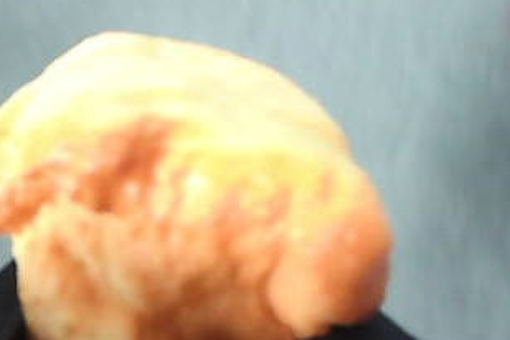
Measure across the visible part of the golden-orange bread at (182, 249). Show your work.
Real size ≈ 4.3 cm
Edge pixels: (12, 249), (390, 249)
Apparent size = 390 − 12 = 378 px
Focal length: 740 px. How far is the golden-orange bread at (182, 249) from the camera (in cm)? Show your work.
Distance from the camera = focal length × real size / apparent size = 740 × 4.3 / 378 = 8.4 cm
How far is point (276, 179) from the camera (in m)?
0.081
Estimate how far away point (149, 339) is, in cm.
7.9
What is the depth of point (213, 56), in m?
0.106
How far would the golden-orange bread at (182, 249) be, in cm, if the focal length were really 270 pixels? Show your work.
Distance from the camera = focal length × real size / apparent size = 270 × 4.3 / 378 = 3.1 cm
